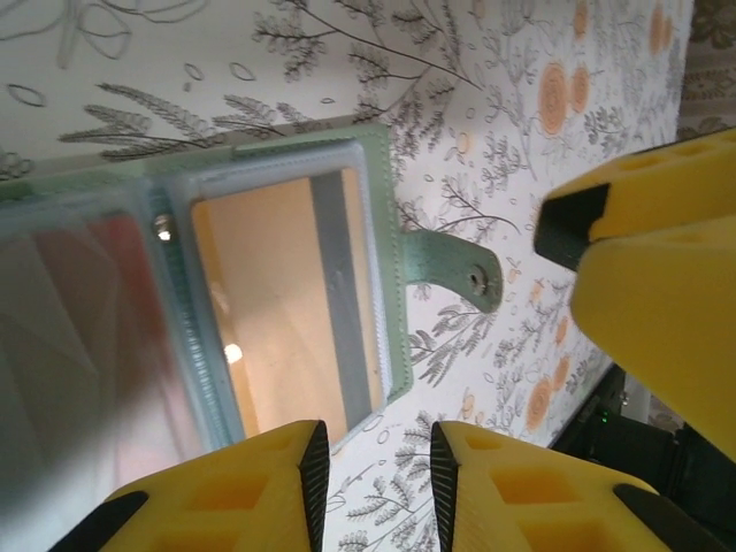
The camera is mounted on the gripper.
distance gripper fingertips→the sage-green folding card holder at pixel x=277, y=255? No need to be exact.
6 centimetres

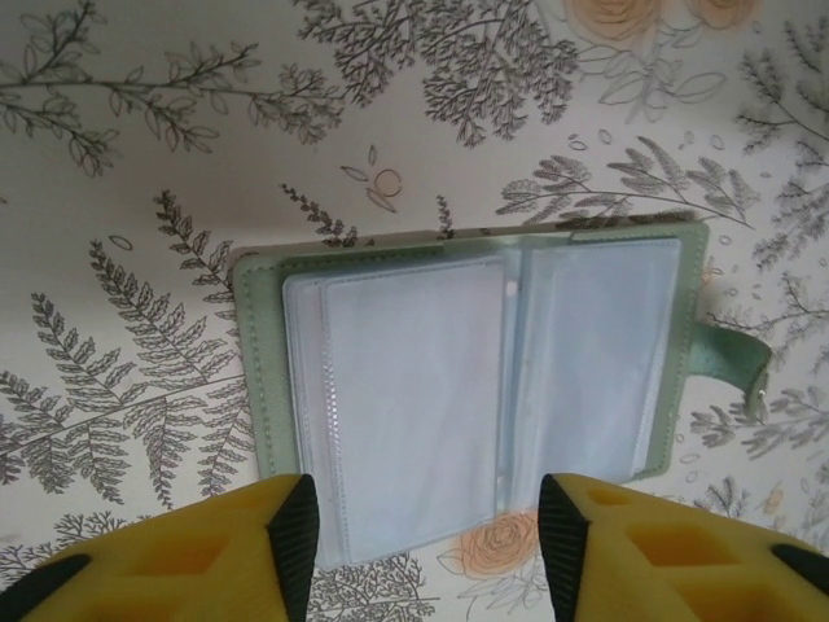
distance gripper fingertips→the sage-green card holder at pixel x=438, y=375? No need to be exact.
7 centimetres

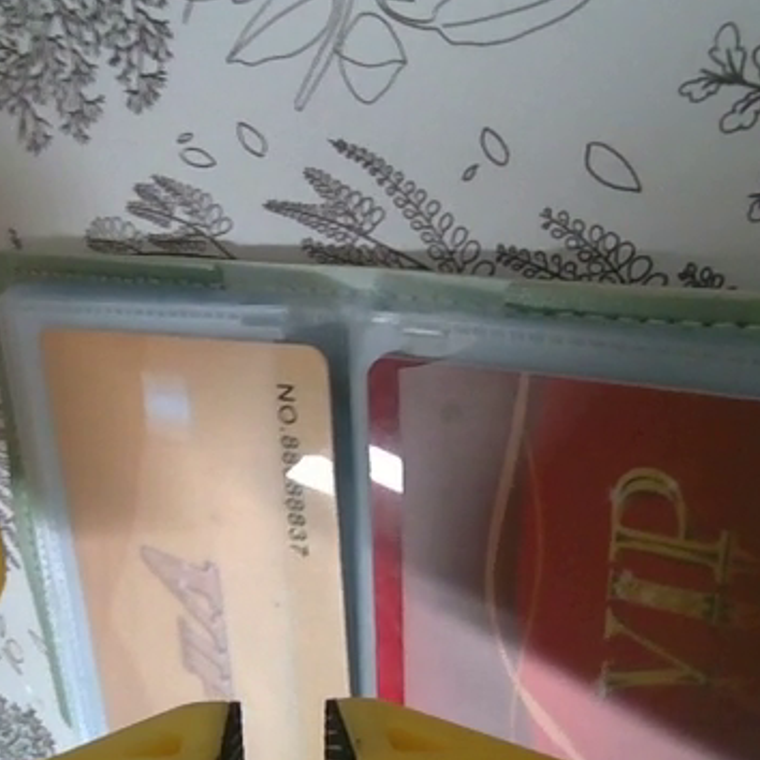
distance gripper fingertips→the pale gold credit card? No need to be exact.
5 centimetres

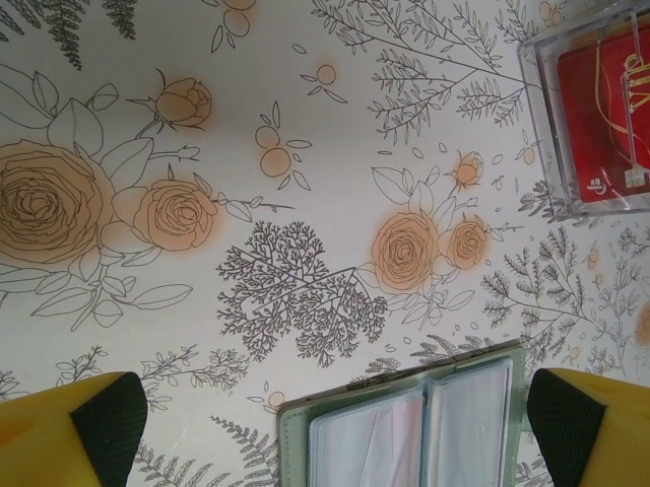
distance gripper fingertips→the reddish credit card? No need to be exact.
22 centimetres

